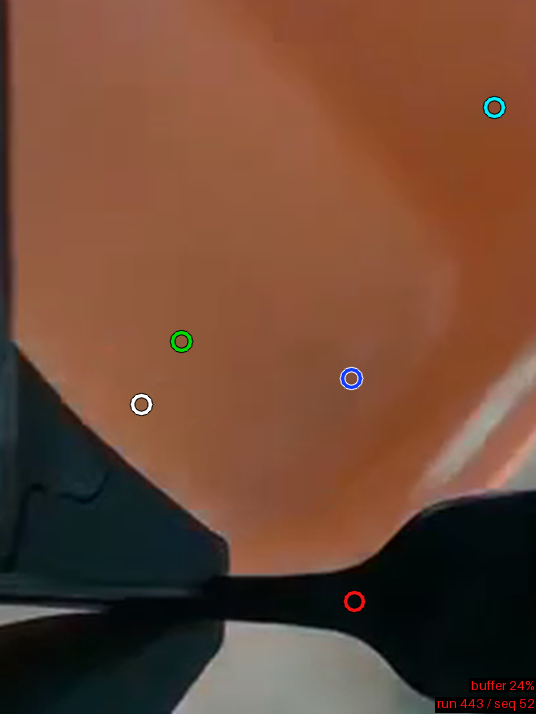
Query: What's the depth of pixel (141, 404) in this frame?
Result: Roughly 0.303 m.
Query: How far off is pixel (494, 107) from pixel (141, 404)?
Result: Around 0.147 m, point to point.
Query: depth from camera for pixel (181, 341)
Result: 0.312 m from the camera.
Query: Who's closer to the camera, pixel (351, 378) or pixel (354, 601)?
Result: It looks like pixel (354, 601) is nearer.
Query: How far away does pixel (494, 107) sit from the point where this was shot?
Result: Approximately 0.268 m.
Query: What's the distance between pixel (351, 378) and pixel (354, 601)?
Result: Somewhere around 0.232 m.
